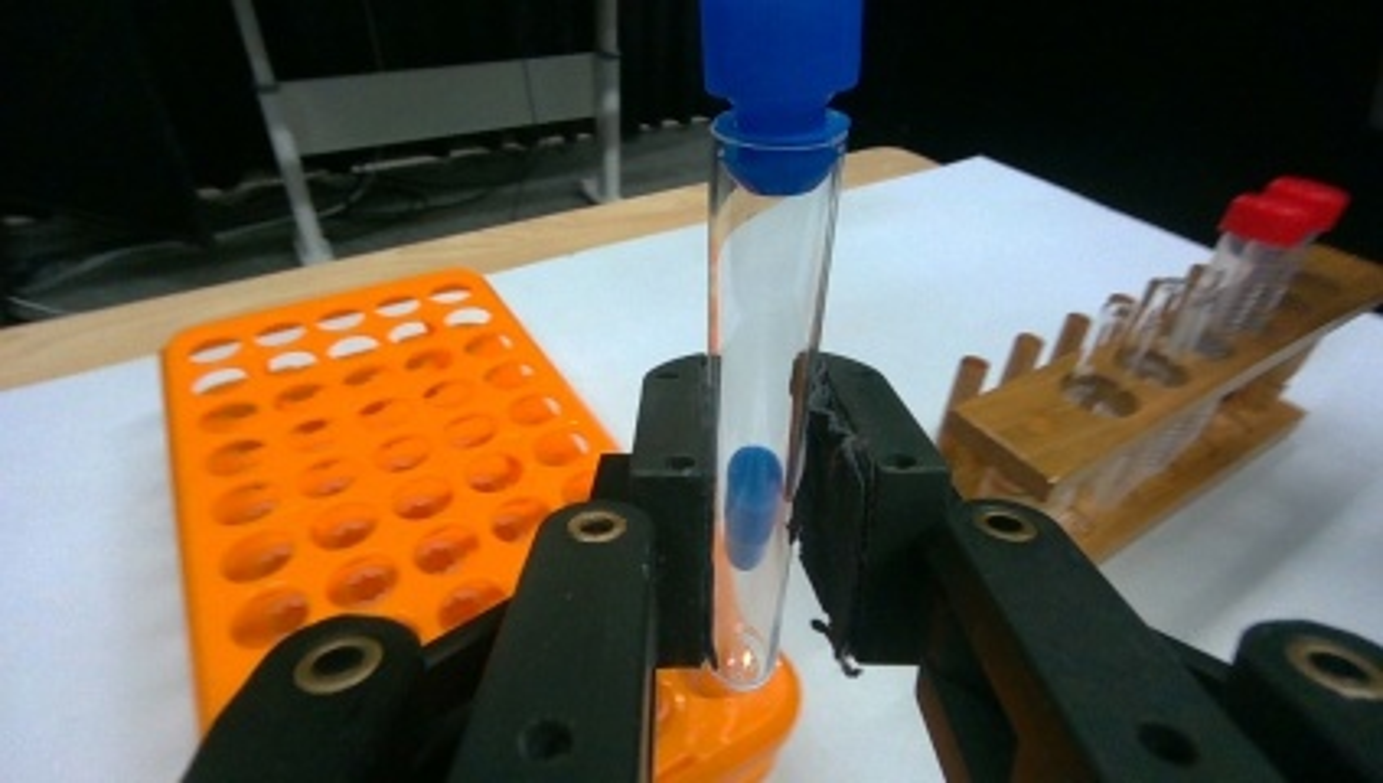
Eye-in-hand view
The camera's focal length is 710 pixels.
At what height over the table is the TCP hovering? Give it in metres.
0.134 metres
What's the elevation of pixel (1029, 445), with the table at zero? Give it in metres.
0.085 metres
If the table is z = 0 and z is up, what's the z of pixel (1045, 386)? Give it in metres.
0.086 metres
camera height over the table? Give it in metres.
0.209 metres
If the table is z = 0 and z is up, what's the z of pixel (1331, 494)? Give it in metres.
0.000 metres
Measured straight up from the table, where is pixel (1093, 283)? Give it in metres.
0.000 metres
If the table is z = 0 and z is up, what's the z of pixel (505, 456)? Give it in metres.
0.048 metres
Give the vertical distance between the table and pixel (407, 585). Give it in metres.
0.047 metres
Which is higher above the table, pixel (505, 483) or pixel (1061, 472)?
pixel (1061, 472)
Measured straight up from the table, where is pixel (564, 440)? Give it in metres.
0.047 metres
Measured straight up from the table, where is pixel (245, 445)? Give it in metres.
0.046 metres
